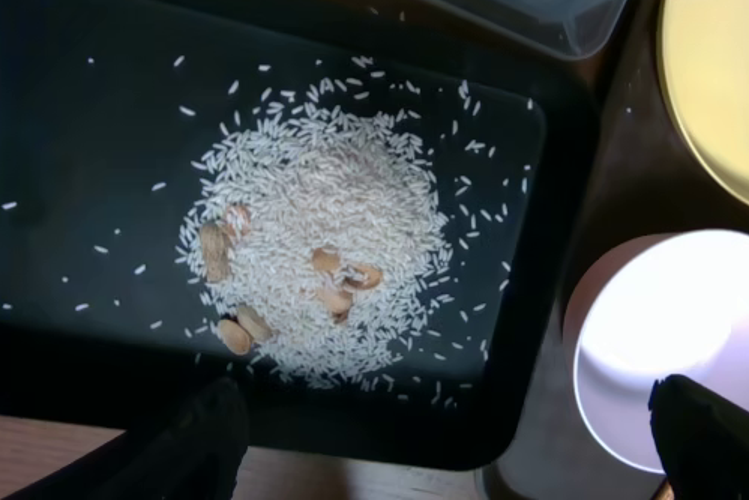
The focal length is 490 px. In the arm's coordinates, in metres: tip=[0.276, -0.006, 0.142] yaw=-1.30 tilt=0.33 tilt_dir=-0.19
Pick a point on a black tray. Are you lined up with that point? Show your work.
Black tray: pixel (63, 365)
Spot straight below the gripper: (399, 251)
Offset right in the picture ~ -0.160 m
Offset up in the picture ~ -0.055 m
Picture right, in the arm's axes = (cos(yaw), sin(yaw)) = (cos(-1.30), sin(-1.30)) = (0.267, -0.964)
Picture up, in the arm's axes = (-sin(yaw), cos(yaw)) = (0.964, 0.267)
Move = offset right * picture right + offset up * picture up = -0.160 * (0.267, -0.964) + (-0.055) * (0.964, 0.267) = (-0.096, 0.140) m
Target = tip + move = (0.276, -0.006) + (-0.096, 0.140) = (0.180, 0.134) m
Length of the move = sqrt((-0.096)**2 + 0.140**2) = 0.170 m
Lined up (within 0.02 m)? 0.170 >= 0.02, so no
